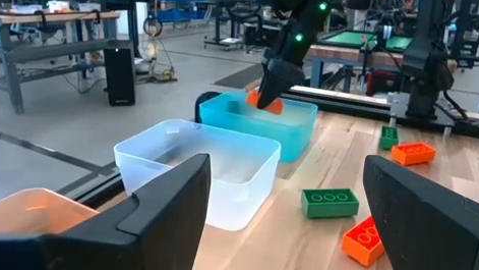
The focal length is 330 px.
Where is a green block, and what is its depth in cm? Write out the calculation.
Location: (327, 203)
Edges: (302, 204), (358, 202)
Span in the image = √((358 - 302)² + (204 - 202)²) = 56 px
Real span ≈ 6.7 cm
Depth = focal length × real span / span in the image = 330 × 6.7 / 56 = 39.5 cm
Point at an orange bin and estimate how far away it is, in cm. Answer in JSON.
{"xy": [36, 211], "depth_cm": 31.4}
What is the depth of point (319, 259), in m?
0.334
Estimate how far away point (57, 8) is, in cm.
263.7
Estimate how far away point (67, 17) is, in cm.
250.9
